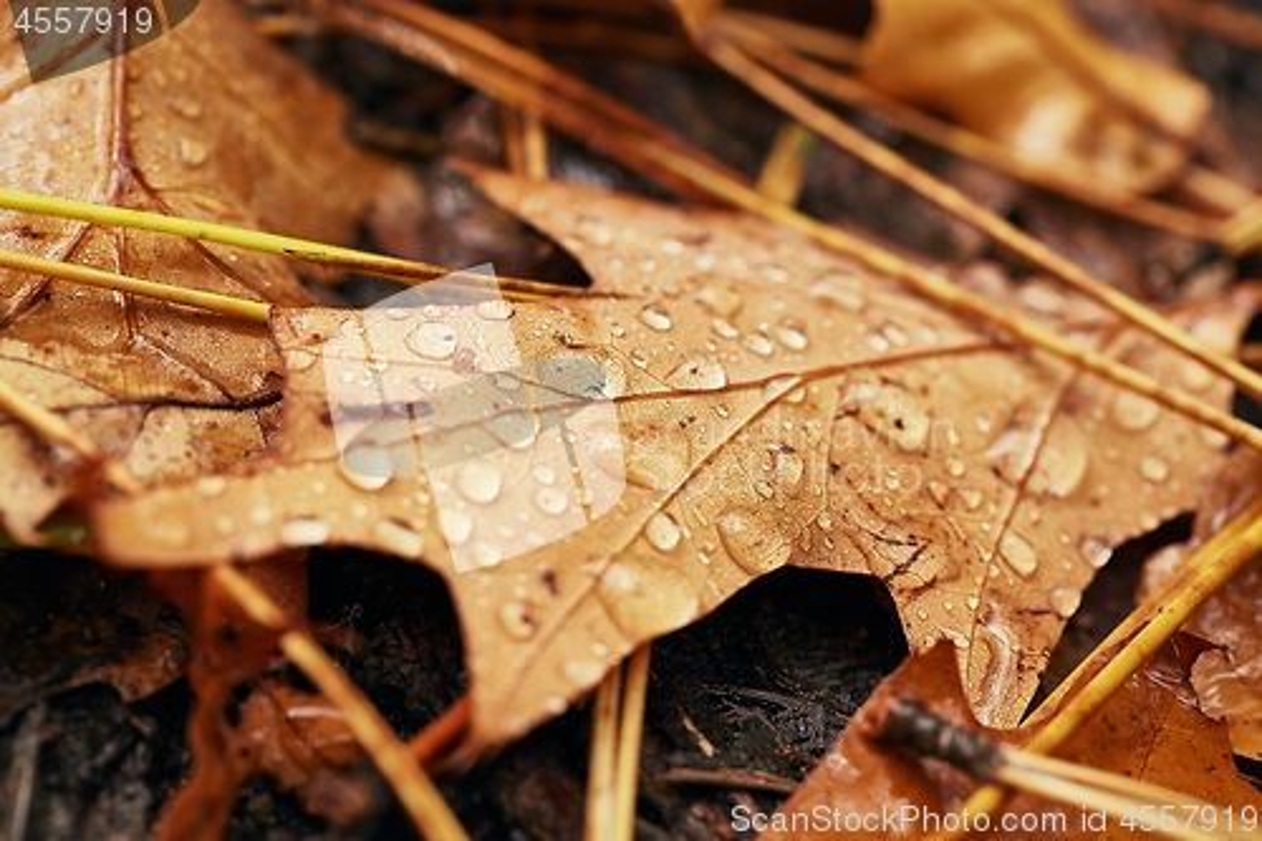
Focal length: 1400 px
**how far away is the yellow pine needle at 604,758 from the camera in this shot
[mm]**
120

